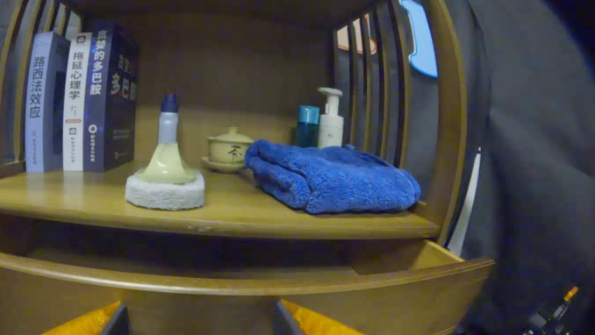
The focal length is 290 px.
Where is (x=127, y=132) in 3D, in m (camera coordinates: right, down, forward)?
(-0.290, -0.078, 0.438)

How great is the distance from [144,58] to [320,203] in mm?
472

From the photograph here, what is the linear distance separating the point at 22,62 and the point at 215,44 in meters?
0.36

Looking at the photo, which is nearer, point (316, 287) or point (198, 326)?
point (198, 326)

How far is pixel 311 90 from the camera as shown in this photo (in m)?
0.59

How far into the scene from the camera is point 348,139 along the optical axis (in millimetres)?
520

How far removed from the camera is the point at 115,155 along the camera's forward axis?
38.3 cm

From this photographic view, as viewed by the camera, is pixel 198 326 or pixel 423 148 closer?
pixel 198 326

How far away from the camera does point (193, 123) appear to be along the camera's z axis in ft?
1.71

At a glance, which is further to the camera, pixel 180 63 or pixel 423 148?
pixel 423 148

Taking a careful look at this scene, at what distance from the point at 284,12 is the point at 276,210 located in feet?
1.54

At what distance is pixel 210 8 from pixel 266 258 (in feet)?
1.75

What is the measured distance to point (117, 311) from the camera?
99 mm

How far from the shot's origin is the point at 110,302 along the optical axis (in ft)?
0.35

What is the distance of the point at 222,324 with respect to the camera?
0.424 ft

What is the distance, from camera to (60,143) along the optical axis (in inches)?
12.72

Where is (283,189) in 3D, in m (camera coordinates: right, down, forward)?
(-0.015, 0.026, 0.296)
